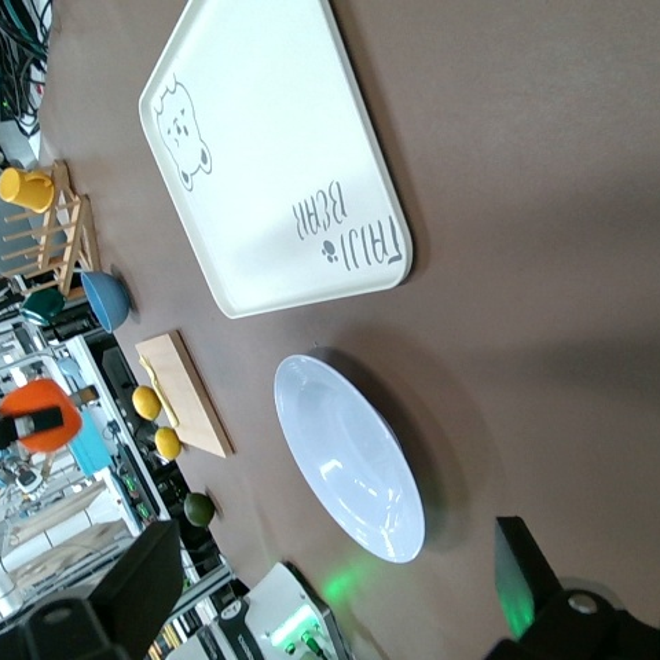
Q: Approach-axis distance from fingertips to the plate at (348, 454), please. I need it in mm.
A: 384 millimeters
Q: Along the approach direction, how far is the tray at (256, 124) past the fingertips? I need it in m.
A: 0.306 meters
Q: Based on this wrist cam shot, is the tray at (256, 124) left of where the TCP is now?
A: yes
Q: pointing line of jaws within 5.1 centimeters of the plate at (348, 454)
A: no
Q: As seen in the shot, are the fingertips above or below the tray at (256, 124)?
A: below
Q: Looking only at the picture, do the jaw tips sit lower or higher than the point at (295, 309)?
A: lower
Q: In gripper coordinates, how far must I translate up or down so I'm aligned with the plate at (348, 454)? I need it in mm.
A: down 113 millimeters
